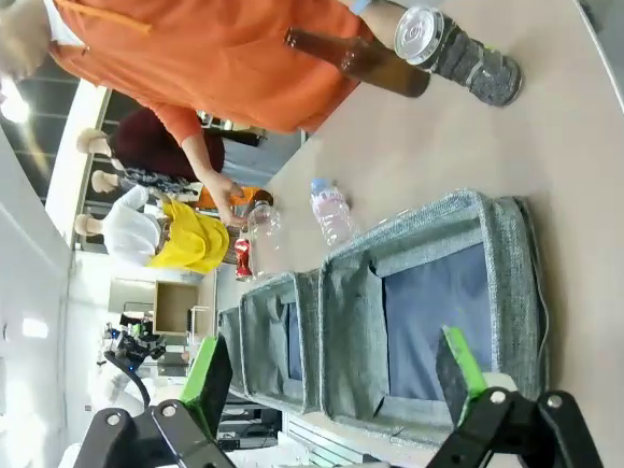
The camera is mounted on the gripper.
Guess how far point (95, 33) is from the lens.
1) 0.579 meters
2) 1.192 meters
1
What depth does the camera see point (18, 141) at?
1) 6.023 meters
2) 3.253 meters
2
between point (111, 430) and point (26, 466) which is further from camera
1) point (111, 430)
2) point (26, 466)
2
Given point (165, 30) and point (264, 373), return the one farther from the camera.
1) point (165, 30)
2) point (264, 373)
2
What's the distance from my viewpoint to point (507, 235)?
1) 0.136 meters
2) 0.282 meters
2
